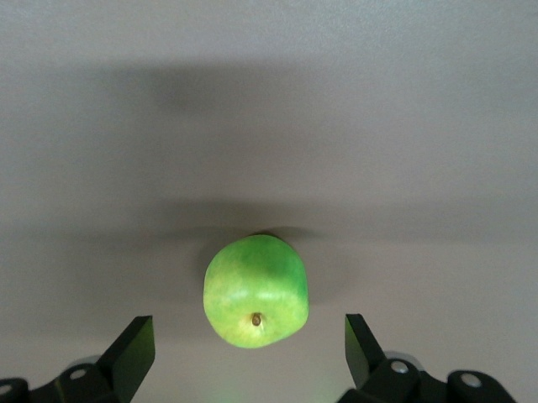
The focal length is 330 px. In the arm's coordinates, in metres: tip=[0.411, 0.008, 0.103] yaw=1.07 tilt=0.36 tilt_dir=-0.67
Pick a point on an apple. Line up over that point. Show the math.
Apple: pixel (255, 283)
Where the gripper would land: (264, 216)
Gap right in the picture ~ -0.002 m
Gap up in the picture ~ -0.018 m
Picture right, in the arm's axes = (cos(yaw), sin(yaw)) = (cos(1.07), sin(1.07)) = (0.480, 0.877)
Picture up, in the arm's axes = (-sin(yaw), cos(yaw)) = (-0.877, 0.480)
Move = gap right * picture right + gap up * picture up = -0.002 * (0.480, 0.877) + (-0.018) * (-0.877, 0.480) = (0.015, -0.010) m
Goal = tip + move = (0.411, 0.008) + (0.015, -0.010) = (0.426, -0.002) m
Distance to move = sqrt(0.015**2 + (-0.010)**2) = 0.018 m
Lined up before the move (within 0.02 m)? 0.018 < 0.02, so yes
